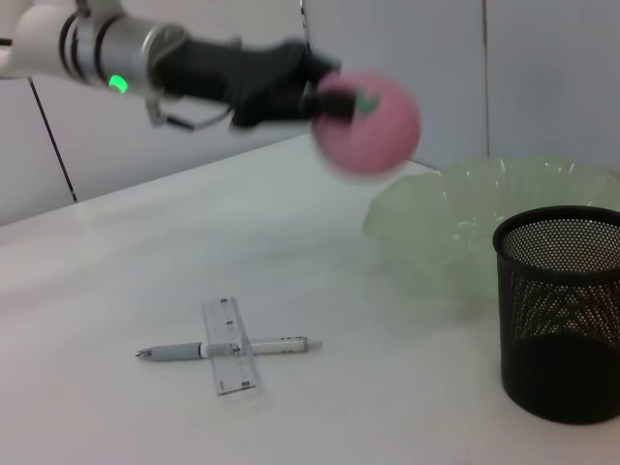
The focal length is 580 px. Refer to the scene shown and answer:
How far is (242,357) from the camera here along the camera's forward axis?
1.482 feet

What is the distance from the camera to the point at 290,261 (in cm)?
58.9

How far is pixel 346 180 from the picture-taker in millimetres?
768

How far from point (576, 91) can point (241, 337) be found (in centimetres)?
36.1

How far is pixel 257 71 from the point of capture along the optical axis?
1.377 feet

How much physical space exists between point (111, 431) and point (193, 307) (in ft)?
0.498

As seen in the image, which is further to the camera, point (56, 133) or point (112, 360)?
point (56, 133)

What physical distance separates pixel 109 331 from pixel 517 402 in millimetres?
342

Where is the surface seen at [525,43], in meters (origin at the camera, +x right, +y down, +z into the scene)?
(0.195, -0.178, 0.554)

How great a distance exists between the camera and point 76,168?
2.855 ft

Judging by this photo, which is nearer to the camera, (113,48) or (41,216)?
(113,48)

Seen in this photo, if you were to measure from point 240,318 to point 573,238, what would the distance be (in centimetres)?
27.4

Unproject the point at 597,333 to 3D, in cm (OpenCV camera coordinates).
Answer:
(15.1, 5.4, 31.9)

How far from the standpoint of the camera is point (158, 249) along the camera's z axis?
2.176 feet

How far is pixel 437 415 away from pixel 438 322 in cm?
10.1

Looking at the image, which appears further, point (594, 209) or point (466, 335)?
point (466, 335)

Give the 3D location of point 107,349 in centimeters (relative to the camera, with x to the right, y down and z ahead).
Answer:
(-17.5, 9.7, 49.5)

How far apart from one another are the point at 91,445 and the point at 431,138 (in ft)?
1.715

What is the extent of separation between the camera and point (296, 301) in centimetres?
51.8

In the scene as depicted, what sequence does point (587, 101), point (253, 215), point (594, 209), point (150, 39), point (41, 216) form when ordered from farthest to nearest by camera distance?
1. point (41, 216)
2. point (253, 215)
3. point (587, 101)
4. point (150, 39)
5. point (594, 209)

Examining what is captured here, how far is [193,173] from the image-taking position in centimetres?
89.0

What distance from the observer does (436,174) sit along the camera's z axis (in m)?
0.594

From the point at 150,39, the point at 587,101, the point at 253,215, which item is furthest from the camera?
the point at 253,215
